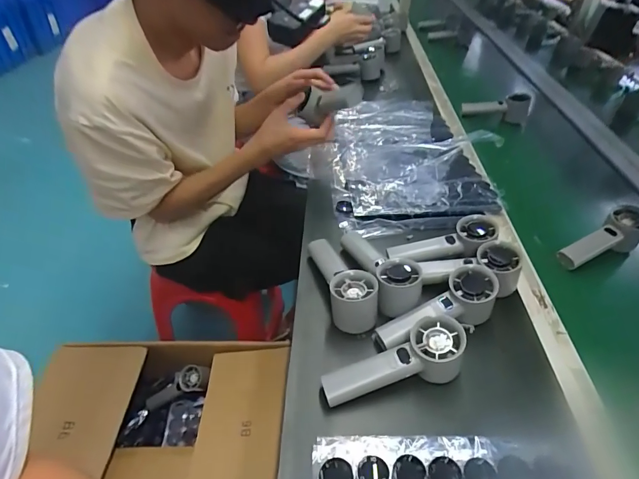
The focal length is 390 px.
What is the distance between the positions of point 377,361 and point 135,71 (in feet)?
1.77

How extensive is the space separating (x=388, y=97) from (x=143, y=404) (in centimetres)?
96.4

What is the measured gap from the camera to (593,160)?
147.7 cm

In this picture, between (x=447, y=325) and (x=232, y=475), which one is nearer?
(x=447, y=325)

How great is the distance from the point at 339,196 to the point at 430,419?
0.38 meters

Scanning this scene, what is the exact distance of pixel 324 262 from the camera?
56.4 centimetres

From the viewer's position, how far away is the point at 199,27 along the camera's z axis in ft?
1.94

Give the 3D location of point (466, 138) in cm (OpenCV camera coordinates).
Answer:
(24.0, -16.3, 61.4)

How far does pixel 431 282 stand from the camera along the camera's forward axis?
51.0cm

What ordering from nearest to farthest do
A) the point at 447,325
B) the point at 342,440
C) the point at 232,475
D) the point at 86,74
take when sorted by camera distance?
1. the point at 342,440
2. the point at 447,325
3. the point at 86,74
4. the point at 232,475

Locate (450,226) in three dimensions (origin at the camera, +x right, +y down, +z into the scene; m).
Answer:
(0.211, -0.021, 0.608)

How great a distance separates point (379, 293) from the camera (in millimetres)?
462

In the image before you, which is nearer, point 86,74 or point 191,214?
point 86,74

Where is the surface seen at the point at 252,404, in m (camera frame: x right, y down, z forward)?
(-0.141, 0.351, 0.833)

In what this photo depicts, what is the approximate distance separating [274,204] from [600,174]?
137.7cm

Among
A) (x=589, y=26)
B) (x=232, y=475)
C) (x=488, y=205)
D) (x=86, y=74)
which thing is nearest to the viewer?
(x=86, y=74)

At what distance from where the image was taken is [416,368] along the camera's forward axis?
40.2 cm

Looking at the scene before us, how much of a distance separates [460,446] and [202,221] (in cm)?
65.5

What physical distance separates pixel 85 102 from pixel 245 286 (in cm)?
52.6

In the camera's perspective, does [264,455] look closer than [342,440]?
No

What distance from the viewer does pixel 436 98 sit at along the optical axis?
105.5 cm

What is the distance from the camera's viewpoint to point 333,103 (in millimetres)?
589

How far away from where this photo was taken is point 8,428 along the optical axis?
30.5 centimetres
